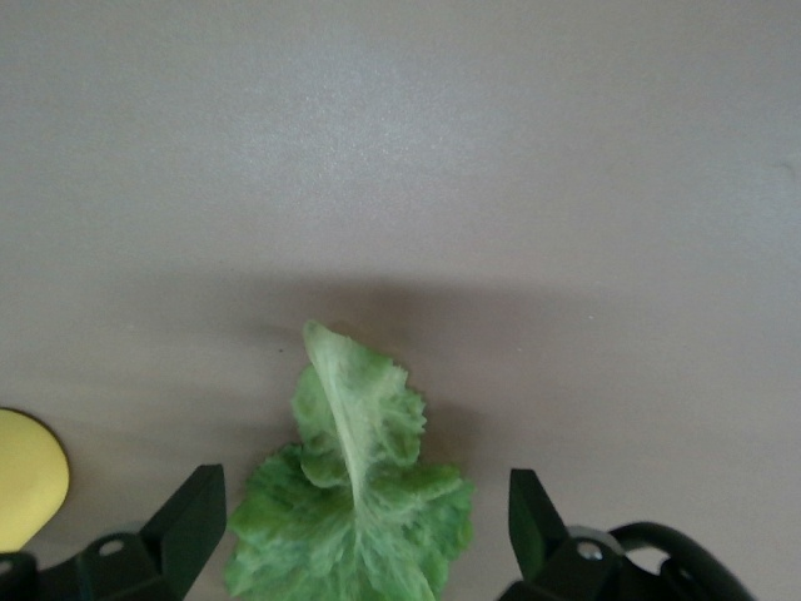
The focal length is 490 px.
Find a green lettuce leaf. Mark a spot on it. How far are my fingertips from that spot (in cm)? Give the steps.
Where the fingertips would meet: pixel (371, 478), depth ≈ 16.4 cm
Green lettuce leaf: pixel (341, 520), depth ≈ 22.2 cm
Forward = object depth - fingertip depth = 22.2 - 16.4 = 5.8 cm
Right of the fingertips ≈ -1.8 cm
Down from the fingertips ≈ 4.0 cm
Straight-line distance = sqrt(forward^2 + right^2 + down^2) = sqrt(5.8^2 + (-1.8)^2 + 4.0^2) = 7.3 cm
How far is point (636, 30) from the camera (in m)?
0.210
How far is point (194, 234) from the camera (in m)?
0.213
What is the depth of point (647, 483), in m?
0.249
